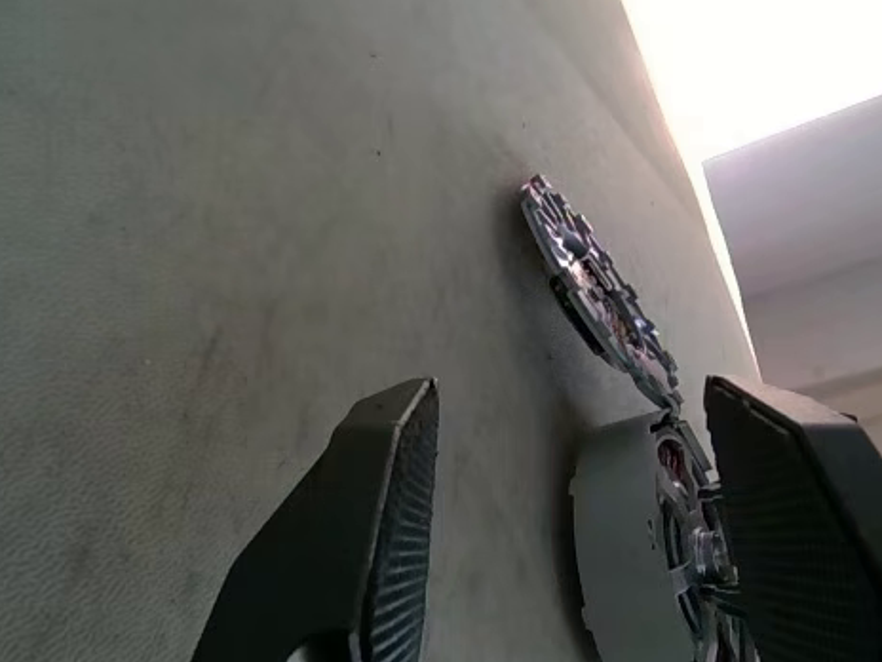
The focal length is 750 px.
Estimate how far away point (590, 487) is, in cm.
21.0
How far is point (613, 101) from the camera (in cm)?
49.8
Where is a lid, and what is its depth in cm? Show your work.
Position in the image: (597, 301)
Edge pixels: (523, 188), (675, 414)
Span in the image = √((675 − 523)² + (414 − 188)²) = 272 px
Physical span ≈ 8.8 cm
Depth = focal length × physical span / span in the image = 750 × 8.8 / 272 = 24.3 cm
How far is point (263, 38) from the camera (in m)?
0.16
